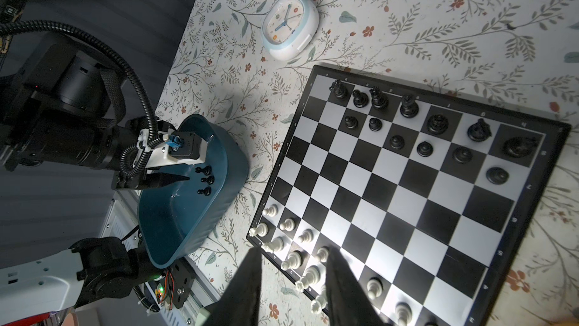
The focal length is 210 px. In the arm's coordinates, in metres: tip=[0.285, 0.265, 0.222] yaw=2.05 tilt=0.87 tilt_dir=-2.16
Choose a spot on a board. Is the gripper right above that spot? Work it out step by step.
Board: pixel (396, 216)
Going straight down, the gripper lands at: (373, 221)
Gap right in the picture ≈ 0.027 m
Gap up in the picture ≈ 0.006 m
Picture right, in the arm's axes = (cos(yaw), sin(yaw)) = (cos(2.05), sin(2.05)) = (-0.461, 0.887)
Picture up, in the arm's axes = (-sin(yaw), cos(yaw)) = (-0.887, -0.461)
Move = gap right · picture right + gap up · picture up = 0.027 · (-0.461, 0.887) + 0.006 · (-0.887, -0.461) = (-0.018, 0.021) m
Target = tip + move = (0.285, 0.265) + (-0.018, 0.021) = (0.267, 0.286) m
Length of the move = √((-0.018)² + 0.021²) = 0.028 m
Lined up (within 0.02 m)? 0.028 ≥ 0.02, so no
